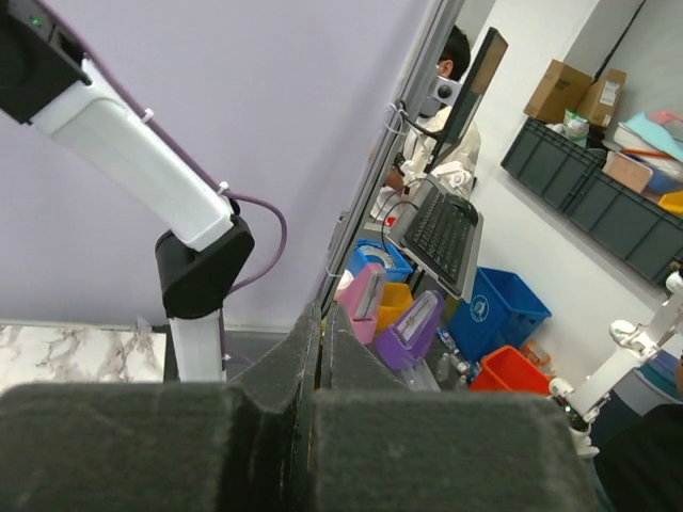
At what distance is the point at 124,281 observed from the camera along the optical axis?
82.0 centimetres

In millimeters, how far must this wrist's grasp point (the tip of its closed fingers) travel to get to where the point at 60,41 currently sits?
306

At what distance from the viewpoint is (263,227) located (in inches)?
31.94

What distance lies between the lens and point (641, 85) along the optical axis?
2369 millimetres

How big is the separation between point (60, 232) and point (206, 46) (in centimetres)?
41.2

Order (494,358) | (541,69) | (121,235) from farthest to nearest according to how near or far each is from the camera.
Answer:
(541,69) → (494,358) → (121,235)

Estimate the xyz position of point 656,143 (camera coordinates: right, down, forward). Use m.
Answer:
(1.493, -0.562, 1.973)

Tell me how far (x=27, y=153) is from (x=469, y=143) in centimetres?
137.0

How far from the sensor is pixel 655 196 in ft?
6.406

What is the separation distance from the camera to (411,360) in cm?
101.8

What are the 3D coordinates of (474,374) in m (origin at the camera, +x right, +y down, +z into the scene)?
(0.743, 0.650, 2.381)

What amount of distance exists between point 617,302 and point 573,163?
0.797 metres

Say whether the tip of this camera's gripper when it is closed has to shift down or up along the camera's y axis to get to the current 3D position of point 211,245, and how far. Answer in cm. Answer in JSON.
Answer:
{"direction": "up", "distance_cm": 3.4}

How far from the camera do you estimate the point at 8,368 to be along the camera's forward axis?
68.1cm

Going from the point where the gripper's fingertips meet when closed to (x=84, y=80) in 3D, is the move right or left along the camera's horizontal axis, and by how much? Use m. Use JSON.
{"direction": "left", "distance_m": 0.182}

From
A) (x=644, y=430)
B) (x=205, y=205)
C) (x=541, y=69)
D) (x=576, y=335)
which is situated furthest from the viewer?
(x=541, y=69)

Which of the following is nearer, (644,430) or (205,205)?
(205,205)

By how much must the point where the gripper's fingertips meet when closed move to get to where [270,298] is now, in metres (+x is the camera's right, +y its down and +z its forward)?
(-0.160, 0.064, 0.792)

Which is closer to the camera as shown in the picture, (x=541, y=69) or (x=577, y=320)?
(x=577, y=320)

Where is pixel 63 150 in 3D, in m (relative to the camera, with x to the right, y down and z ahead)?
(-0.440, -0.173, 0.647)

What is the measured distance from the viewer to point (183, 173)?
0.375 m

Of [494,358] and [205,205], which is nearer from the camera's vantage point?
[205,205]

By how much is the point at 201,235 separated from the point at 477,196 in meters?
2.896

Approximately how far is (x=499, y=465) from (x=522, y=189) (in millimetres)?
2951

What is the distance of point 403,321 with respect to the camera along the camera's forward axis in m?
1.006

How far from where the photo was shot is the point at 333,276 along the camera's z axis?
92.2 cm

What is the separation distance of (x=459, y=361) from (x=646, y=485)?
61.53 inches
